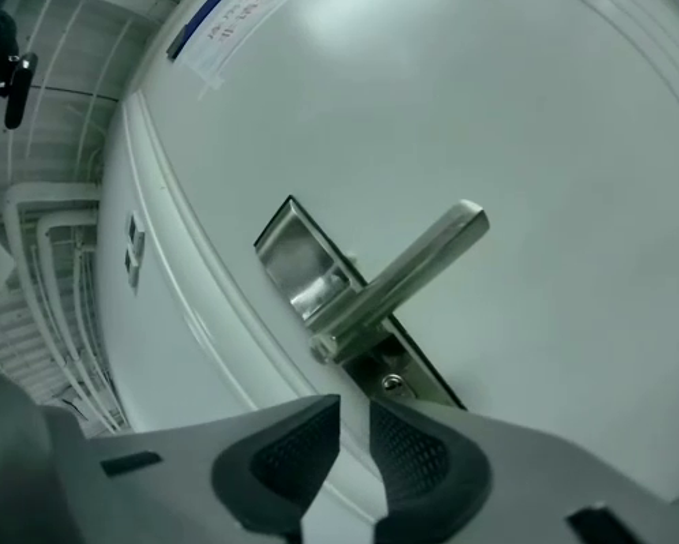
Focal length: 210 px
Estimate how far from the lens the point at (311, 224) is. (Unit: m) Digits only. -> 0.183
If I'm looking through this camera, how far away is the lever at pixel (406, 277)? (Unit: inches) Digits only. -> 3.8
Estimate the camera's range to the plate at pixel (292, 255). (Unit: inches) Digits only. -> 7.6
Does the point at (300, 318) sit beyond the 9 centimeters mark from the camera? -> yep
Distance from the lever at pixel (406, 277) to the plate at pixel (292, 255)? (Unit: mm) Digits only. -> 124
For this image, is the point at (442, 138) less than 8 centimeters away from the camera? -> nope
